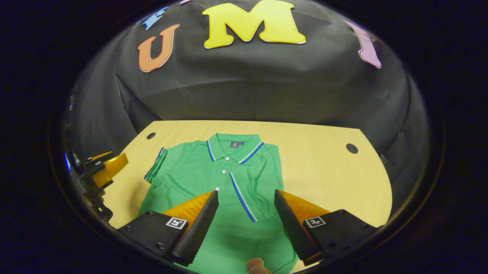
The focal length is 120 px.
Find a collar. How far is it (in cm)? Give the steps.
Location: (241, 155)
Edge pixels: (208, 148), (258, 149)
Apparent span = √((258 − 208)² + (149 − 148)²) = 50 px
Real span ≈ 15.5 cm
Depth = focal length × real span / apparent span = 120 × 15.5 / 50 = 37.2 cm
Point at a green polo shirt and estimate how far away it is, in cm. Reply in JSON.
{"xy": [229, 164], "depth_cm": 32.2}
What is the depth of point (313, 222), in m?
0.060
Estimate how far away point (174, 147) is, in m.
0.385
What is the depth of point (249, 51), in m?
0.300
